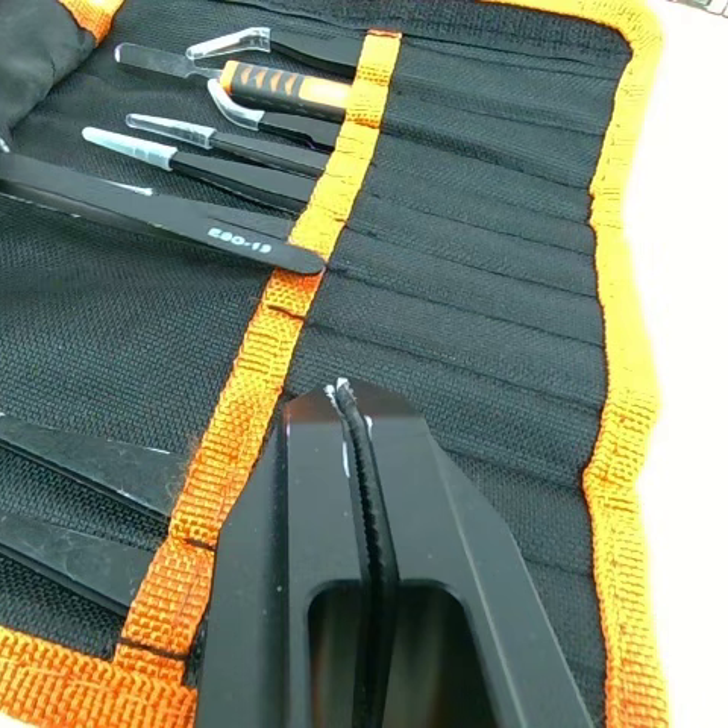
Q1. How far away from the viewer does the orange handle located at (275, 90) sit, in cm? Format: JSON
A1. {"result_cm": 16.9}

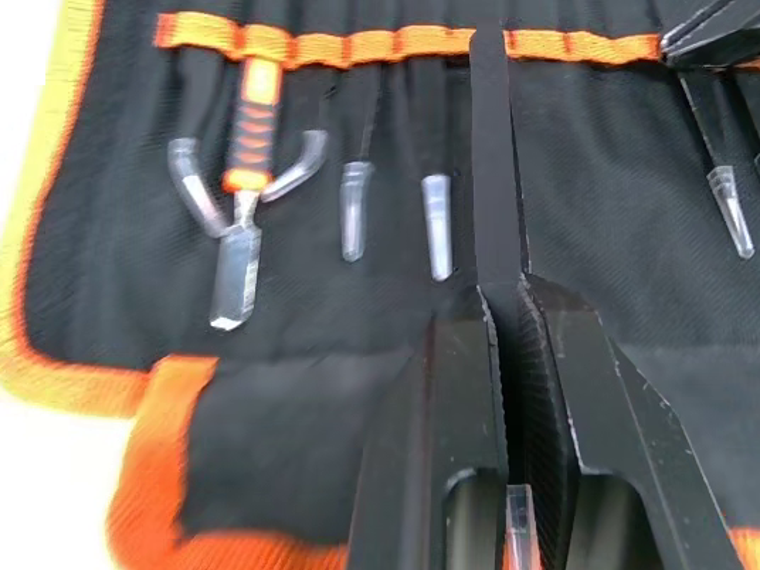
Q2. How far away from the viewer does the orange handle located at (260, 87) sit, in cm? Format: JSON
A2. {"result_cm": 15.0}

